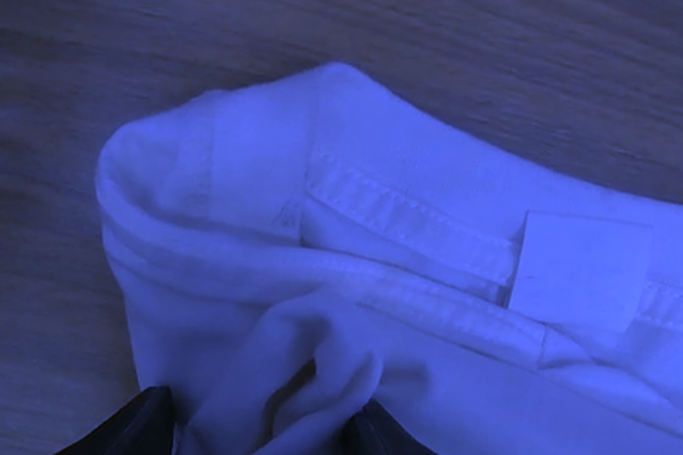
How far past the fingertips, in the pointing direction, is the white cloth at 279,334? 8 mm along the approach axis.
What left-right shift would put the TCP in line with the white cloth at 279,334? Looks like 6 mm right.
